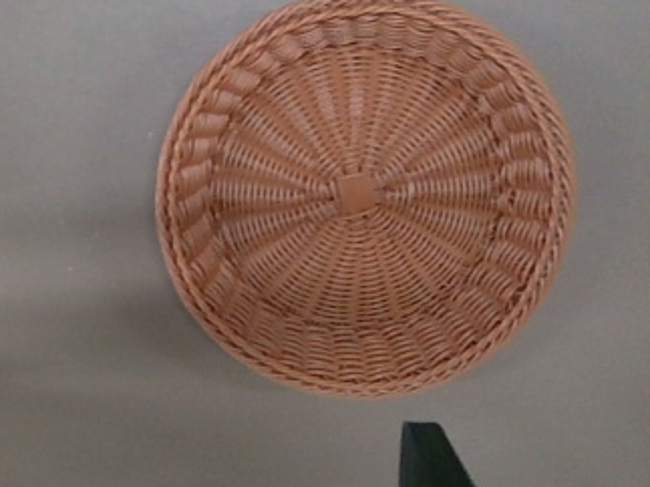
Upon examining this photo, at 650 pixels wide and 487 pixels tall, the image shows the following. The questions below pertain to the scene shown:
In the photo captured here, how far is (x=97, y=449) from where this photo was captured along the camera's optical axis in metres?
0.640

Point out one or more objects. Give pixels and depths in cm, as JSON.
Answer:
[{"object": "basket", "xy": [365, 188], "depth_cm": 59.5}]

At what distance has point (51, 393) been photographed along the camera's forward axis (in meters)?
0.625

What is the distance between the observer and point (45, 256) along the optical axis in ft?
1.955

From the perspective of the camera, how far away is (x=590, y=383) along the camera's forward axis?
66.3cm

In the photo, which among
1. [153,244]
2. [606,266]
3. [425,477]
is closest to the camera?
[425,477]

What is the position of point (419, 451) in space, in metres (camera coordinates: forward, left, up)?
(0.138, -0.016, -0.035)

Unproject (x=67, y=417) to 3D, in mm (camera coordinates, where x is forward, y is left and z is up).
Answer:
(631, 211, -143)

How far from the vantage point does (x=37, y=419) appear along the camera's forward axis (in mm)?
629

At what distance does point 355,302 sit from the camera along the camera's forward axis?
61.7 cm

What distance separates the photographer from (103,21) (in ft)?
1.823

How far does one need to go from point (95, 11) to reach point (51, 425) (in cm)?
33.6

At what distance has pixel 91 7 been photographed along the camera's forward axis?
21.75 inches

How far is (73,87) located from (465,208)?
12.21 inches

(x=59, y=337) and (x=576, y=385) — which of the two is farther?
(x=576, y=385)

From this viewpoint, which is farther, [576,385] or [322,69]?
[576,385]

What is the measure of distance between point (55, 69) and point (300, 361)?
0.942 ft
